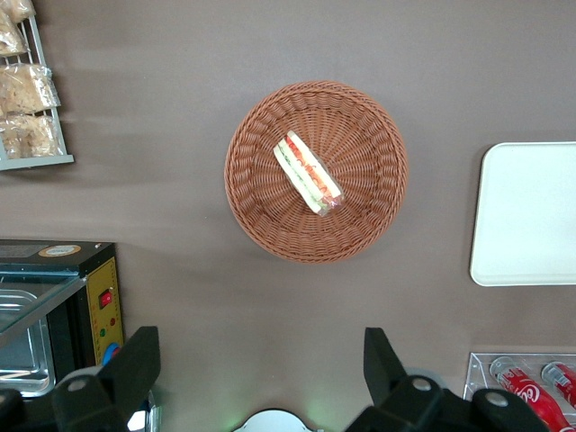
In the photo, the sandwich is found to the right of the gripper.
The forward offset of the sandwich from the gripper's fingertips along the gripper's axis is 37.0 cm.
